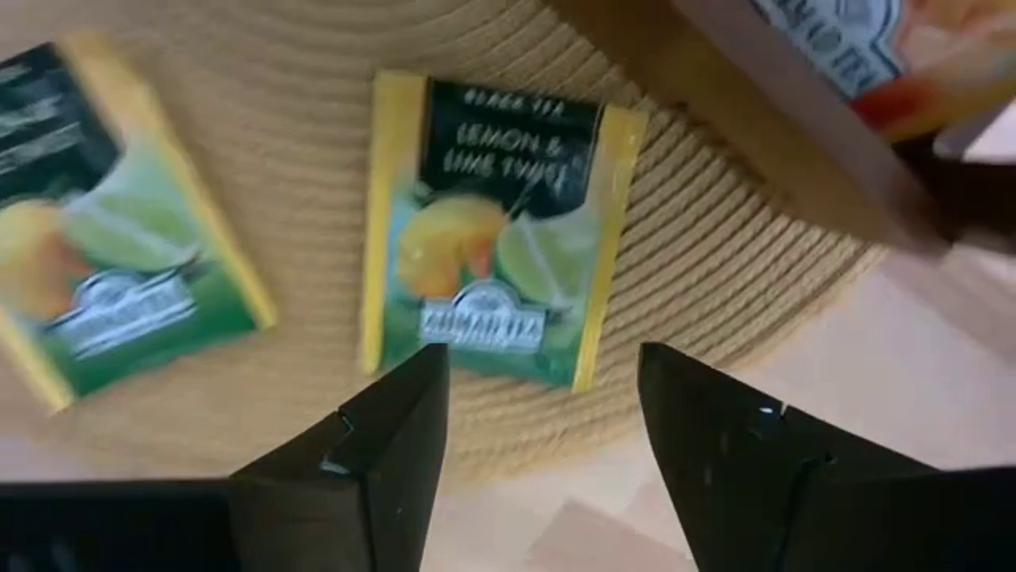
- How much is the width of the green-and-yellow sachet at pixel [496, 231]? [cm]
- 6 centimeters.
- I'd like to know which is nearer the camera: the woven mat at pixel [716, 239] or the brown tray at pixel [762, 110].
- The brown tray.
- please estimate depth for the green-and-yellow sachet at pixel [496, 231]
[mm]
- 133 millimeters.
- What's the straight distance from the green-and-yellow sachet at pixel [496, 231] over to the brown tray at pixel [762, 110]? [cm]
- 7 centimeters.
